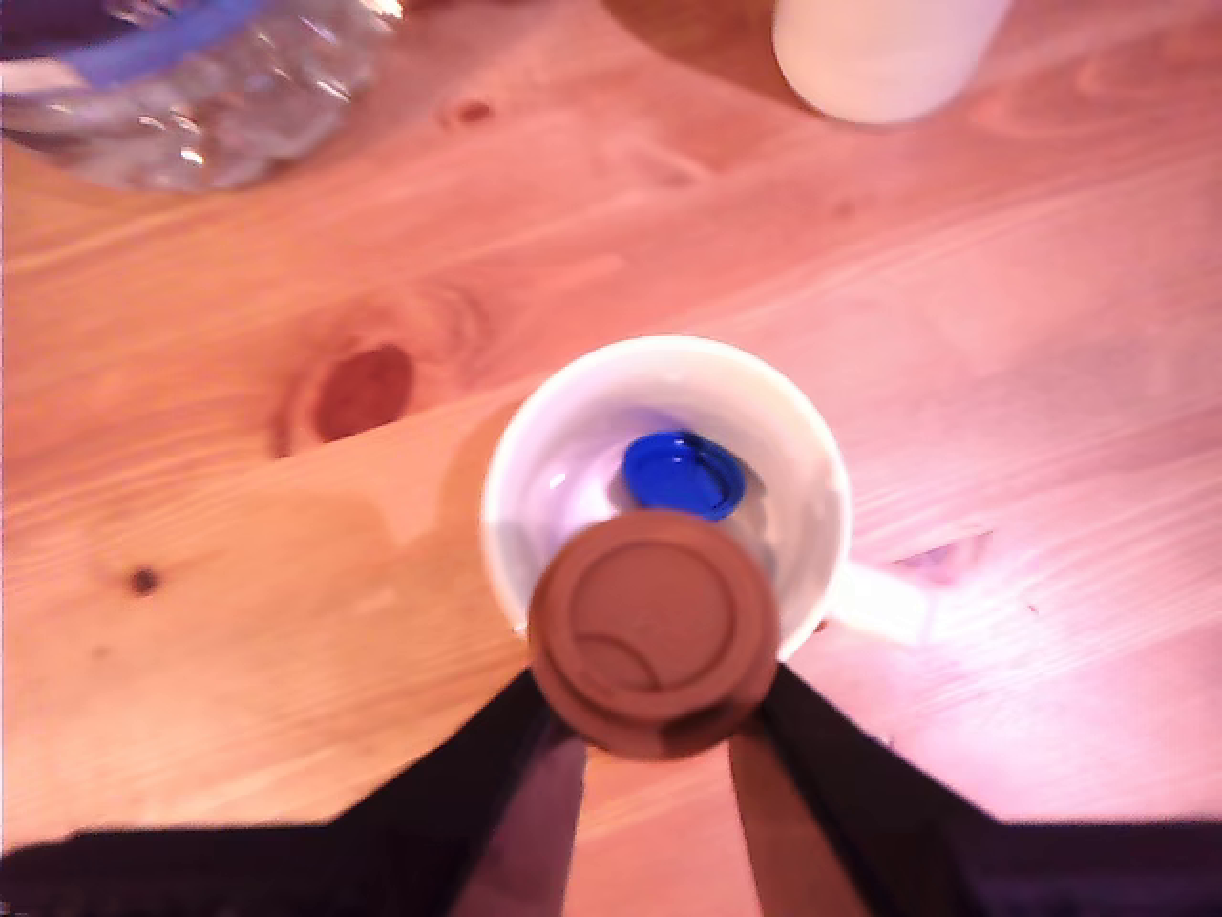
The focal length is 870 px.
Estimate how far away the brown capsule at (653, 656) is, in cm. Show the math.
Actual size ≈ 2.6 cm
Edges: (653, 511), (653, 759)
Size in pixels = 759 - 511 = 248 px
Distance from the camera = focal length × actual size / size in pixels = 870 × 2.6 / 248 = 9.1 cm
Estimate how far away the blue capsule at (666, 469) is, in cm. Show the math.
Actual size ≈ 3.8 cm
Edges: (622, 461), (746, 485)
Size in pixels = √((746 - 622)² + (485 - 461)²) = 126 px
Distance from the camera = focal length × actual size / size in pixels = 870 × 3.8 / 126 = 26.2 cm
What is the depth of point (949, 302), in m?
0.283
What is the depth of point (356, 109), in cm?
31.1
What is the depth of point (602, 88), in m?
0.305
